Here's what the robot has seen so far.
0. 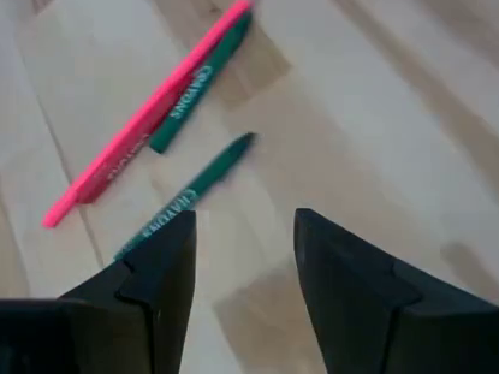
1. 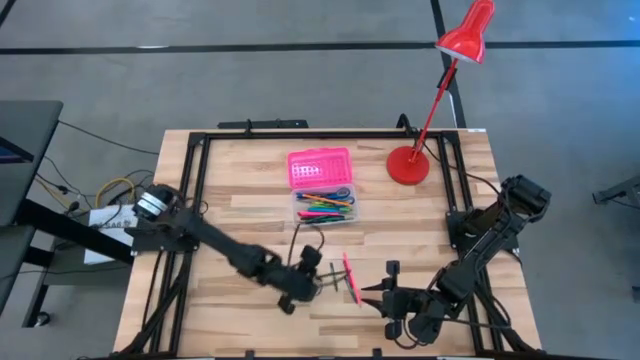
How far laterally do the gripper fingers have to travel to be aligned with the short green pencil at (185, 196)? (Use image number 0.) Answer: left by 0.9 inches
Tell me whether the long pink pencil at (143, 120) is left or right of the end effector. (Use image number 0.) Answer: left
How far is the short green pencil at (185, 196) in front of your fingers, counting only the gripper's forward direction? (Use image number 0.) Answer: 2.8 inches
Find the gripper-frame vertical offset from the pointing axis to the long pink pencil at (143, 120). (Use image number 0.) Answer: up by 0.2 inches
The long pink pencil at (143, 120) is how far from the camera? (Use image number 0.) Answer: 8.1 inches
